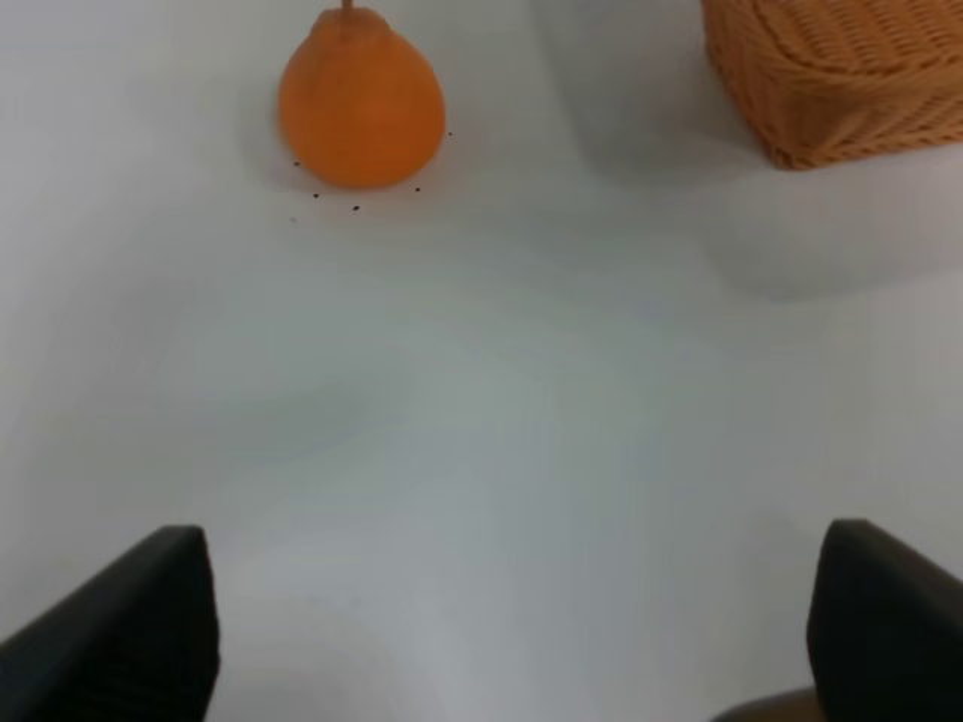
How much do the fingers need to go left or right to get in line with the orange? Answer in mm. No need to be exact. Answer: left by 61
Determine the axial distance between the fingertips and the orange. Answer in mm. No need to be exact. Leave out the unit. Answer: 340
How far is the orange displaced vertically from the end effector's aim, in the end effector frame? Answer in mm. No need to be exact. Answer: up by 23
